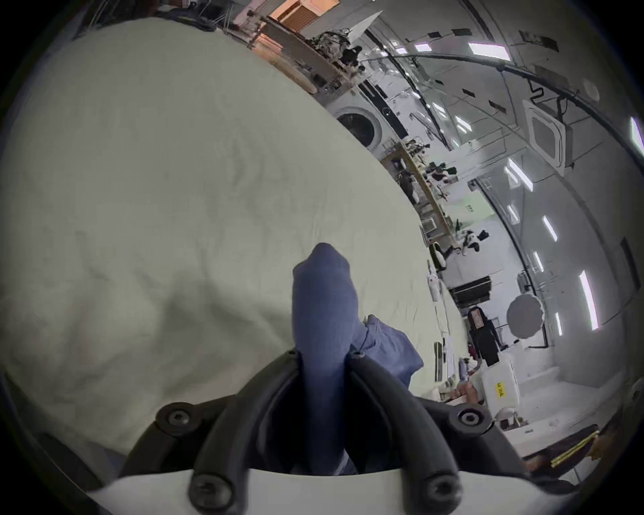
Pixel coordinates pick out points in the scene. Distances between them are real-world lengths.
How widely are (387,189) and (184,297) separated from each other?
0.929 metres

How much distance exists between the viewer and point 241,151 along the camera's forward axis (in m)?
0.263

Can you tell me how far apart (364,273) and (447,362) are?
2.350 feet

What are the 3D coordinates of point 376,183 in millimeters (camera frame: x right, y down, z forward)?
(235, -324, 767)

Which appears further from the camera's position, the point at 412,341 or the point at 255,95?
the point at 412,341

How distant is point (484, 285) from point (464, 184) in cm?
367.6

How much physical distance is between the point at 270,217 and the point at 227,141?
150 millimetres

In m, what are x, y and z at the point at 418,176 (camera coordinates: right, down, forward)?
(0.912, -0.780, 1.568)

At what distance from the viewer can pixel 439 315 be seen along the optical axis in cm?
77.7

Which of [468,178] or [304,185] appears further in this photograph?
[468,178]

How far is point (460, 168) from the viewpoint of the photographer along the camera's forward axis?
198.86 inches

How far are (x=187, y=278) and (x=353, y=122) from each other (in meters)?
1.576

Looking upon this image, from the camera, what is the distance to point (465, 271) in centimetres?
397.4

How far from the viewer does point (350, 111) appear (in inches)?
45.18

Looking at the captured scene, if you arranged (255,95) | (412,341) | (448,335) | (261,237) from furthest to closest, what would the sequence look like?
1. (448,335)
2. (412,341)
3. (255,95)
4. (261,237)

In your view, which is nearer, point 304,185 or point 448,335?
point 304,185

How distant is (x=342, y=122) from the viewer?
1254 millimetres

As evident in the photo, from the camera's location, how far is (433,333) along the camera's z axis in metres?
0.642

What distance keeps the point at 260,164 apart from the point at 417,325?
61.7 cm

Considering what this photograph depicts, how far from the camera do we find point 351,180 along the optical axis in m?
0.555

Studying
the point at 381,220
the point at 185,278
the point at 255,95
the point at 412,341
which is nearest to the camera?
the point at 185,278

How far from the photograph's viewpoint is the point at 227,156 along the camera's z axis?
9.36 inches

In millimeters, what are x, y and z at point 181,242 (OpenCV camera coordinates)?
(-148, -16, 165)
